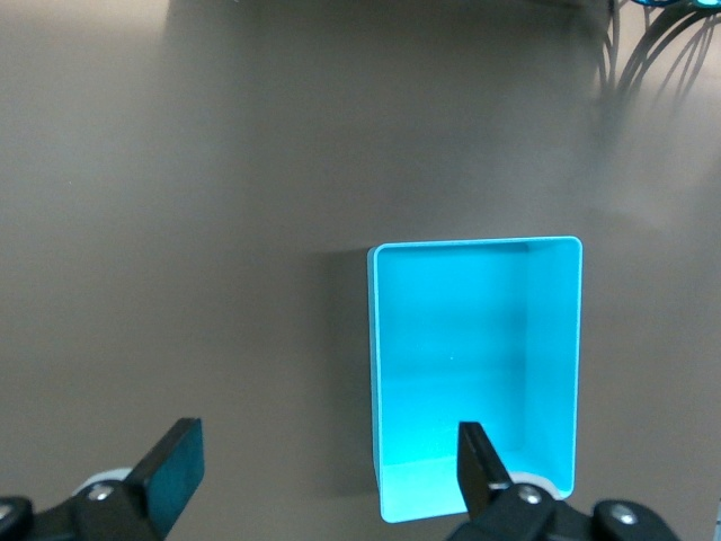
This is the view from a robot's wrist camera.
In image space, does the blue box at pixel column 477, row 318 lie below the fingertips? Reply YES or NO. NO.
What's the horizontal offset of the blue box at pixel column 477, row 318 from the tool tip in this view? I'd say 16.5 centimetres to the right.
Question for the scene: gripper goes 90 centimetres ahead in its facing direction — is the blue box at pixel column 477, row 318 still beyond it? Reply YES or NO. NO
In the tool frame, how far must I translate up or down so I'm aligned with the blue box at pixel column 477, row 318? Move 4.9 centimetres down.
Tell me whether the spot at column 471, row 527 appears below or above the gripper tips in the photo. The spot at column 471, row 527 appears below the gripper tips in the photo.
